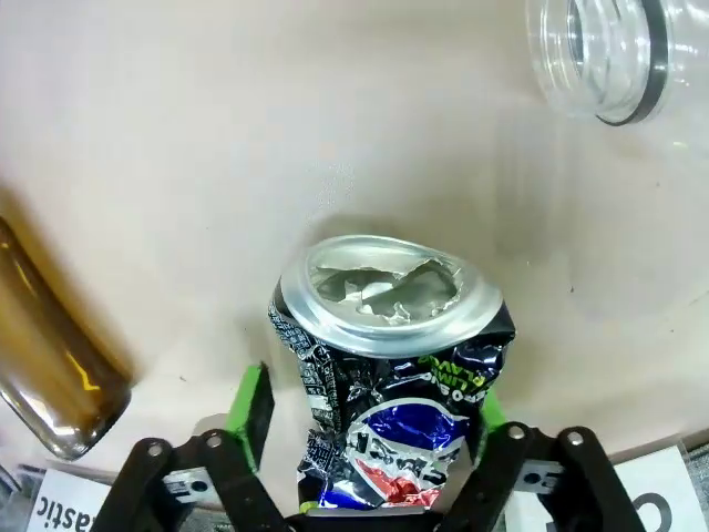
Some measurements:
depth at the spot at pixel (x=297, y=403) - 16.8 cm.
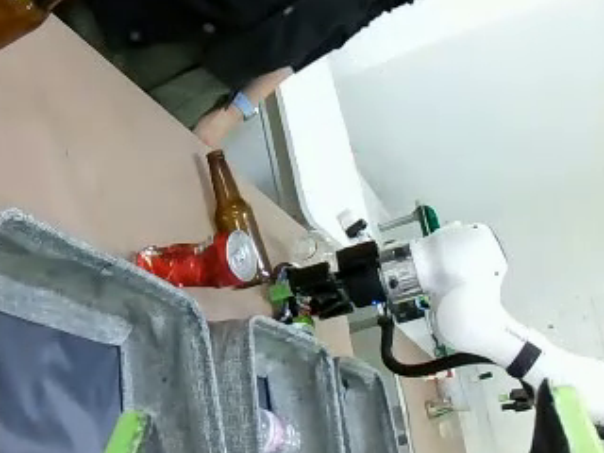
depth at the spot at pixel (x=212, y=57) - 91.7 cm.
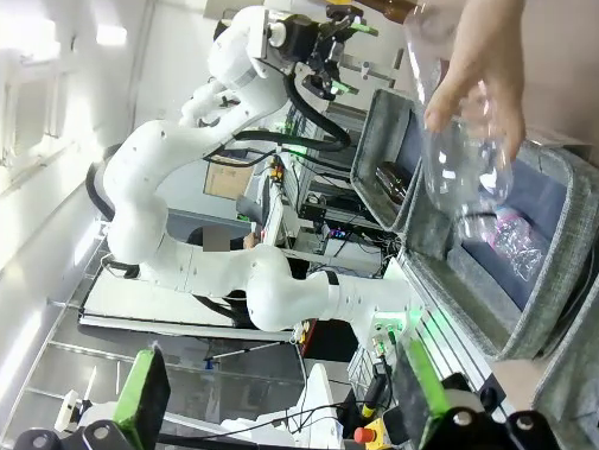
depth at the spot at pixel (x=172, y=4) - 495.0 cm.
